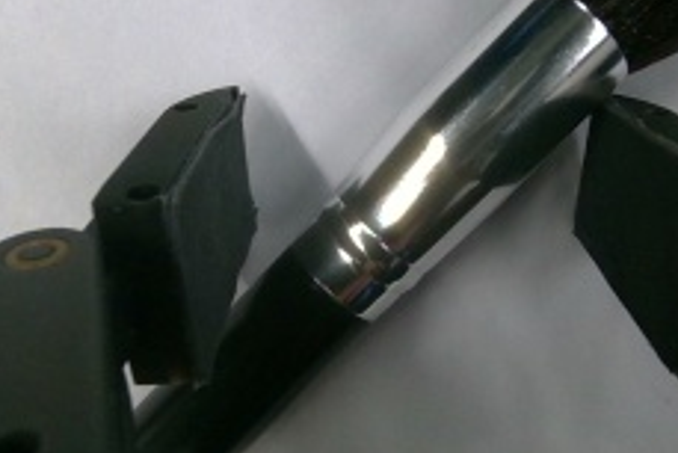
Quick check: width of the brush ferrule located at 537,69? Give it in cm. Return JSON.
Answer: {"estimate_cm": 1.8}
